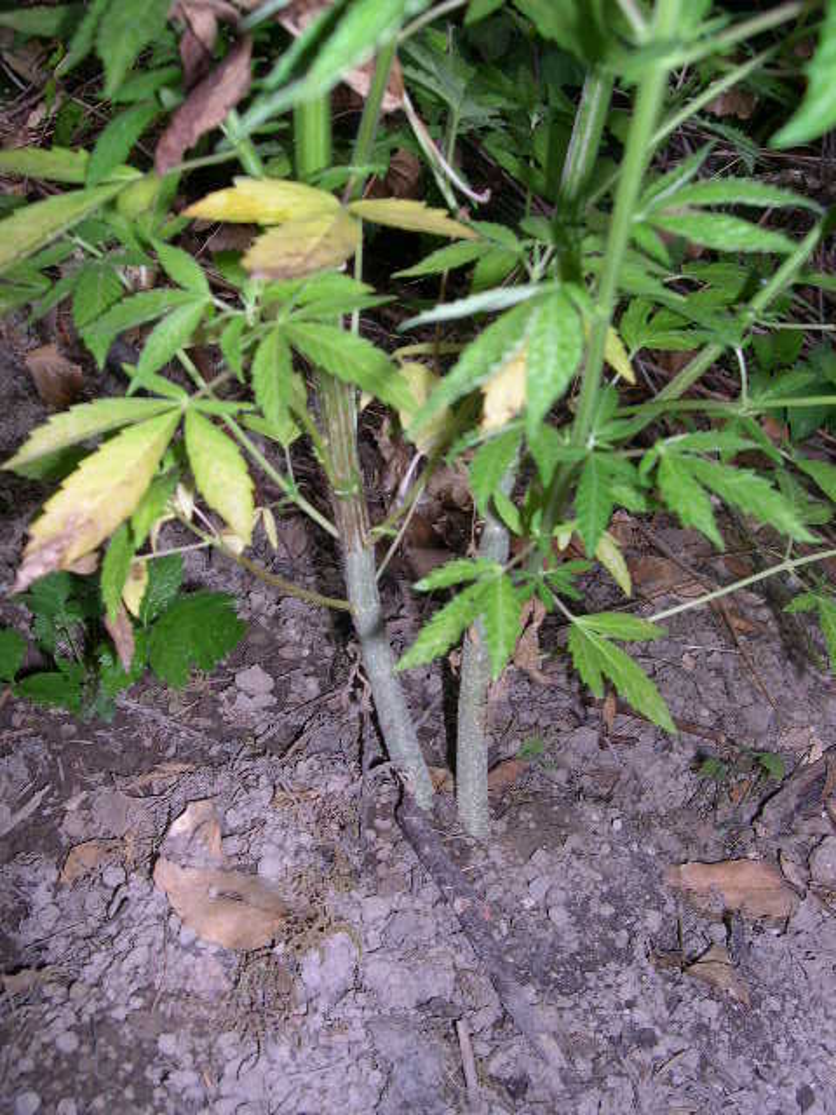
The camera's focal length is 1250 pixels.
the brown stick @ (483,939) distance from lens = 71.2 centimeters
est. distance the brown stick @ (483,939) to the fallen leaf on soil @ (222,905) = 15.2 centimeters
the point at (831,760) to the pale yellow leaf @ (96,499) straight line = 55.9 centimeters
distance camera to the pale yellow leaf @ (96,499) = 49.0 centimeters
